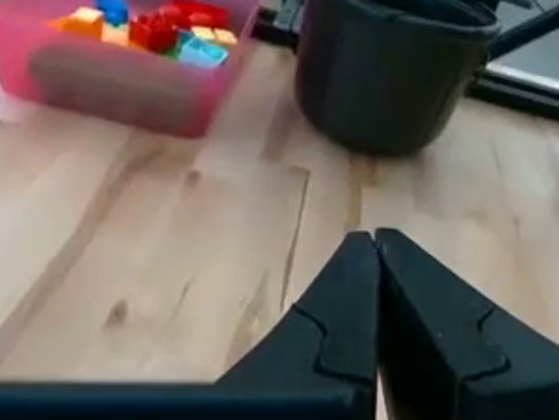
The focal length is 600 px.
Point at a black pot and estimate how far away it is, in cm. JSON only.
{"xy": [394, 38], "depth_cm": 46.6}
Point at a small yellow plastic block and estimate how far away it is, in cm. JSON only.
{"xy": [84, 23], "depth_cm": 49.5}
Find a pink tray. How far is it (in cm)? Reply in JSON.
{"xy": [80, 75], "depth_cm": 46.3}
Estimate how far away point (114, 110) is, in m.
0.477
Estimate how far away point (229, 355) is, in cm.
30.7
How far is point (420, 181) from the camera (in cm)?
52.5
